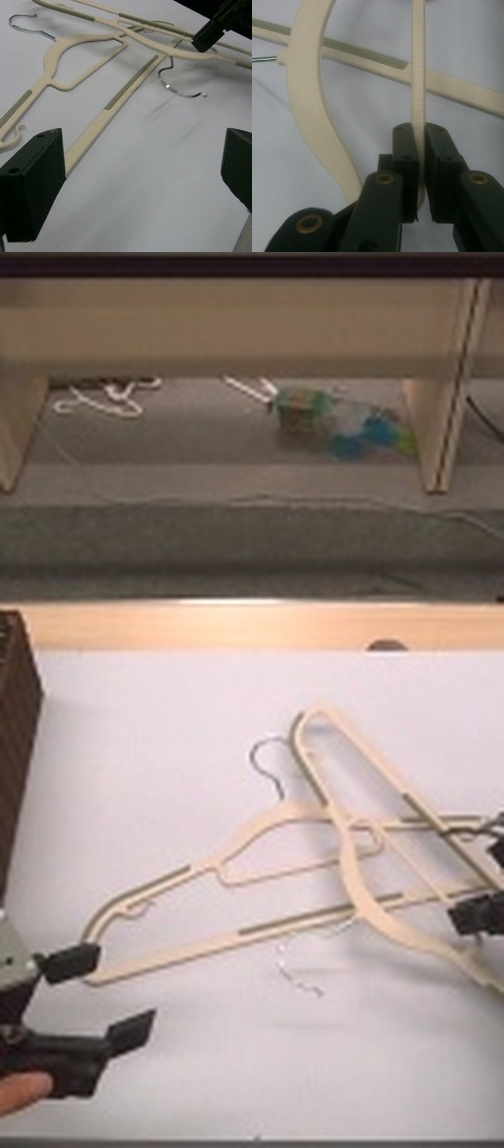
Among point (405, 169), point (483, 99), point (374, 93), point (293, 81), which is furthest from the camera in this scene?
point (374, 93)

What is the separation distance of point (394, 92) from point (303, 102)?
63 mm

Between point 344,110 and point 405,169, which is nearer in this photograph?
point 405,169

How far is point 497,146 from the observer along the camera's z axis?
11.8 cm

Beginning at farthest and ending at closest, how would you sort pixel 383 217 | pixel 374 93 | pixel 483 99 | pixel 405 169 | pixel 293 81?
pixel 374 93
pixel 483 99
pixel 293 81
pixel 405 169
pixel 383 217

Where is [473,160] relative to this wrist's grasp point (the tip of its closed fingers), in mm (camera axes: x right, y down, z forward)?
(34, 12, 10)

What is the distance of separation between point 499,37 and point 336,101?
10.9 cm

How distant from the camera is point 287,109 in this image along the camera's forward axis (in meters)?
0.170

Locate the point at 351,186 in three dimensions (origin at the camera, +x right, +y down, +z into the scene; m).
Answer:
(-0.010, 0.023, 0.089)

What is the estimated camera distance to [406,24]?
149 millimetres

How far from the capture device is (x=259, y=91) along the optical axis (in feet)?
0.597

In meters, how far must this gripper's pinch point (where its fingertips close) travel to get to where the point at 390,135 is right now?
0.030

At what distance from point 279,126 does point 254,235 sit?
0.076 metres

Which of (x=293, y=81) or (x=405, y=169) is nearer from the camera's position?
(x=405, y=169)

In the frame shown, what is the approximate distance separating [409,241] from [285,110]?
12.2cm

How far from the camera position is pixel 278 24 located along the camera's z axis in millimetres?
187

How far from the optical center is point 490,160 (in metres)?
0.118

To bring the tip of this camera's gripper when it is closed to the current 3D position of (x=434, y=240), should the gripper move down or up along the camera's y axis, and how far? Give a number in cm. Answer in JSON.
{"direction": "down", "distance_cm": 5.4}

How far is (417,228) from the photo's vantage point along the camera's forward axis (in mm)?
118

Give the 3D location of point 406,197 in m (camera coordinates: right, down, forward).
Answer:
(0.010, 0.024, 0.075)

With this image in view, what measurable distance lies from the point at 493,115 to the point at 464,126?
0.017m

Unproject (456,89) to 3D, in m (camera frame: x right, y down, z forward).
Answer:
(0.046, -0.021, 0.130)

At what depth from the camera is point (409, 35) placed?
14.7 cm

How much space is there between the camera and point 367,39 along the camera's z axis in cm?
15.7

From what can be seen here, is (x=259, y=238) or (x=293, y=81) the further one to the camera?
(x=259, y=238)

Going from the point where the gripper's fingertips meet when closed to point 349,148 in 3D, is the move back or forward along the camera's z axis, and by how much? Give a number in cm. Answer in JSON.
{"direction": "forward", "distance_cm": 3.7}

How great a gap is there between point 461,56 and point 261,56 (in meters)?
0.153
